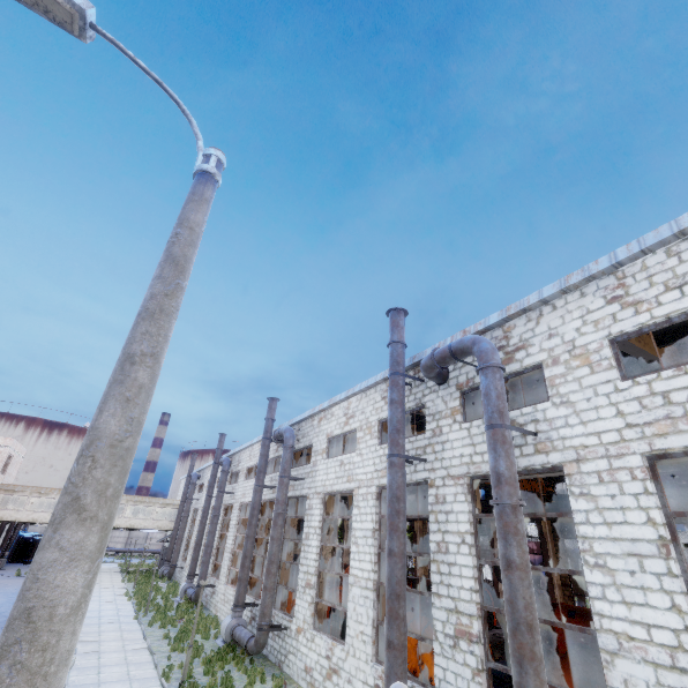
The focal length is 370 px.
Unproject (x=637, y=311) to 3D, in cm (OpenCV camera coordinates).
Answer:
(632, -70, 773)

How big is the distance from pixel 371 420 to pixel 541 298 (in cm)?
856

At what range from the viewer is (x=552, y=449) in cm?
855

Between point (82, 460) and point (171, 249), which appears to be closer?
point (82, 460)

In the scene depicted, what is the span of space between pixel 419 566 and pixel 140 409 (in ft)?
126

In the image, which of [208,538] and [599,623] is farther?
[208,538]

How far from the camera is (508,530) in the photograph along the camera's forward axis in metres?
7.66

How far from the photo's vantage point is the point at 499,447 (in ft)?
27.6

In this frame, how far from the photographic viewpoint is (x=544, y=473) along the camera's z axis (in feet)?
30.7

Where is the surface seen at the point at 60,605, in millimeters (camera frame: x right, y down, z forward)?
(-1646, 1523, 2236)

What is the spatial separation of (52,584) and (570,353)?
9.79 m

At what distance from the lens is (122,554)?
62.4m

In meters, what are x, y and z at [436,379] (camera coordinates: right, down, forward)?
(3.11, 1.18, 12.23)

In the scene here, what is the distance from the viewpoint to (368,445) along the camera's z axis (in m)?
15.3

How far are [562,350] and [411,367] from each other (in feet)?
19.3

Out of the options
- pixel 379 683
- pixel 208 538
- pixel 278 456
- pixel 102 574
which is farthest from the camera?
pixel 102 574

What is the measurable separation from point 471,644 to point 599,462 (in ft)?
17.9

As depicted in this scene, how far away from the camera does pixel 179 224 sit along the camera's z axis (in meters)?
3.61

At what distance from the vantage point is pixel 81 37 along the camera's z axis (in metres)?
4.10

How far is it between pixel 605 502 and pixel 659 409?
6.98 ft

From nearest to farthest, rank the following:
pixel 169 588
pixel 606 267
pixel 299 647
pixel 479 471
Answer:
pixel 606 267 < pixel 479 471 < pixel 299 647 < pixel 169 588

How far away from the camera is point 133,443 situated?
2769 mm

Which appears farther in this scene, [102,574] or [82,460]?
[102,574]
